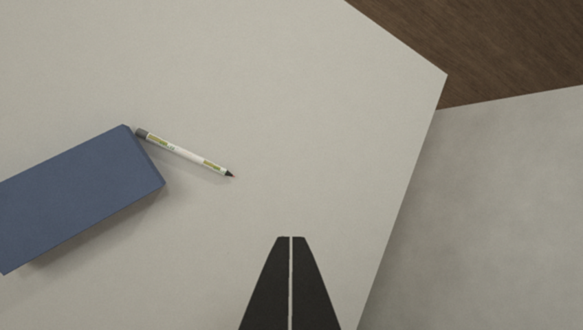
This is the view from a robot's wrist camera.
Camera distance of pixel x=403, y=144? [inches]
20.2
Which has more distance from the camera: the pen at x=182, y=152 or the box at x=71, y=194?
pen
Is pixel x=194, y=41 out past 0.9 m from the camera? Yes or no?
No
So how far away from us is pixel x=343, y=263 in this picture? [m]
0.480
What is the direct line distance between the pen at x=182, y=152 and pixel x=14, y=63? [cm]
20.7
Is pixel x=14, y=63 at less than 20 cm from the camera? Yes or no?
No
